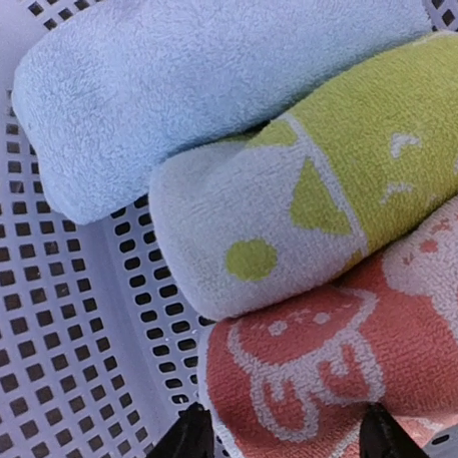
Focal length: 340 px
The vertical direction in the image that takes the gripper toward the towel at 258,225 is up.
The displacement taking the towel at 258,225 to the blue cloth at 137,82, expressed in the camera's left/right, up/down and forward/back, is 4.6 cm to the left, 5.3 cm up and 0.8 cm forward.
